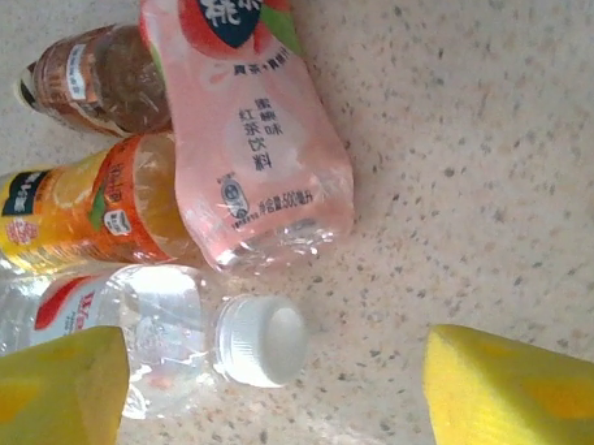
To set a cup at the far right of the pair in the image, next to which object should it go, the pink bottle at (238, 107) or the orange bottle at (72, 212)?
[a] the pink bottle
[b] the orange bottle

[a] the pink bottle

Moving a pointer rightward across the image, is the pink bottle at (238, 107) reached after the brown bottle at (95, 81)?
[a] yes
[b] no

[a] yes

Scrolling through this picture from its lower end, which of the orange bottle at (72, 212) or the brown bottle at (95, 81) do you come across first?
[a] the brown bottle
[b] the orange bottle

[b] the orange bottle

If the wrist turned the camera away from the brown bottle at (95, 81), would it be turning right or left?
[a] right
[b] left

[a] right

